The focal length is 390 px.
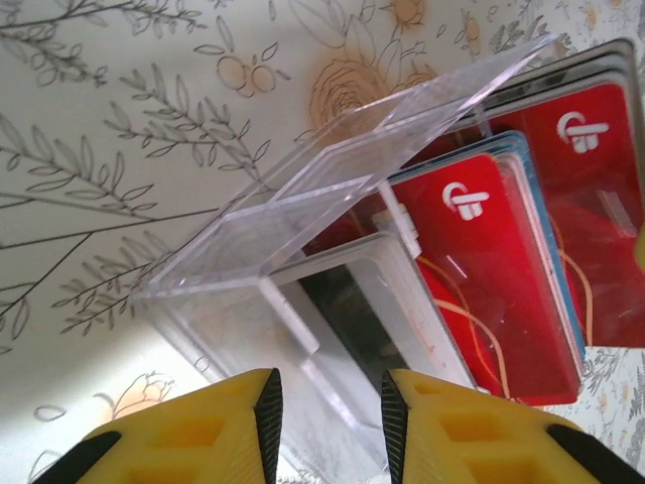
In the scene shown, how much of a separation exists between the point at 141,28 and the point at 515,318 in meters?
0.126

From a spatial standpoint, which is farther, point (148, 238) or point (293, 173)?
point (293, 173)

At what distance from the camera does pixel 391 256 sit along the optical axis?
9.0 centimetres

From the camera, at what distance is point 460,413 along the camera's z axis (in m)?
0.068

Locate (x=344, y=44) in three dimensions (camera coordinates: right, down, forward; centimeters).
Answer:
(0.7, -7.1, 14.0)

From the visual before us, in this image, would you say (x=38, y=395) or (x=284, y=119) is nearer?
(x=38, y=395)

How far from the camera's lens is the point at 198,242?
0.114m

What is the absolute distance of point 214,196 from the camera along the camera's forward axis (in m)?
0.115

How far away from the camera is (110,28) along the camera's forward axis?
9.6 centimetres

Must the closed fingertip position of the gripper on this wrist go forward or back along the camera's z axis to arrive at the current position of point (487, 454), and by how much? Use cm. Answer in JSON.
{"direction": "back", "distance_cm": 3.8}

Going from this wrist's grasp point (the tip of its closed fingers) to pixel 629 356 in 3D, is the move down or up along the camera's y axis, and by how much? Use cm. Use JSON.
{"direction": "down", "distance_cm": 7.3}

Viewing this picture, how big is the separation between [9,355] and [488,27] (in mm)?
228

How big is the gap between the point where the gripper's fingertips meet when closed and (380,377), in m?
0.017

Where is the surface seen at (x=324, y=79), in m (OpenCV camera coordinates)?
(-0.001, -0.057, 0.136)

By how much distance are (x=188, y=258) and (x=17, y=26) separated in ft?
0.211

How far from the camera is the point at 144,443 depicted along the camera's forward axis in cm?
5.9

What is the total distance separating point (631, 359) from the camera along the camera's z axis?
373 mm

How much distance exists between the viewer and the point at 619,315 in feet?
0.382

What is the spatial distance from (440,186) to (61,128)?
0.090 meters

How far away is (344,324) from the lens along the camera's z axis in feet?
0.316

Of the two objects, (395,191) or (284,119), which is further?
(284,119)

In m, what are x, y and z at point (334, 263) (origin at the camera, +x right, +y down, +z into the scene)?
(0.002, 0.005, 0.088)

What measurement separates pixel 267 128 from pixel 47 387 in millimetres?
91

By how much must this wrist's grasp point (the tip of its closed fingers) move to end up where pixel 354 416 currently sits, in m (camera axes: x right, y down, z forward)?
(0.006, 0.016, 0.020)

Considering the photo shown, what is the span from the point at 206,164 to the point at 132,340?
2.06 inches
